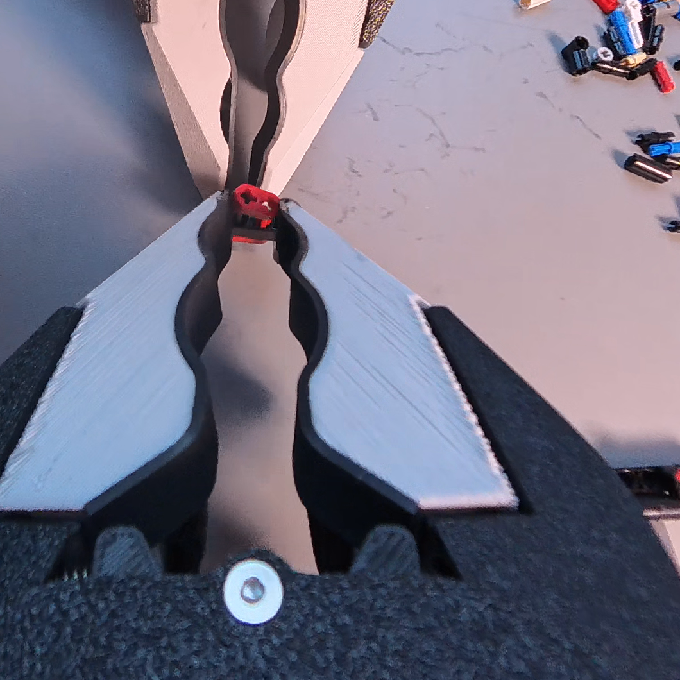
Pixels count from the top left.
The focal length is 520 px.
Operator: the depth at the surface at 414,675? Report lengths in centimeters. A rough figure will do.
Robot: 5 cm
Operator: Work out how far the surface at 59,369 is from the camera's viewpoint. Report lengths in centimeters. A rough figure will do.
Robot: 8 cm
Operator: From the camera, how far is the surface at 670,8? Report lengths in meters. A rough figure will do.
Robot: 0.25 m
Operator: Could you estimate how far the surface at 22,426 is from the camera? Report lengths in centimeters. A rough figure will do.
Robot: 7 cm
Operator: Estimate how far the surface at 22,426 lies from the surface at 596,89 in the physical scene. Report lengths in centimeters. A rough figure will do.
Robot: 26 cm
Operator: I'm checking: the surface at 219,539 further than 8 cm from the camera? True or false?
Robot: true
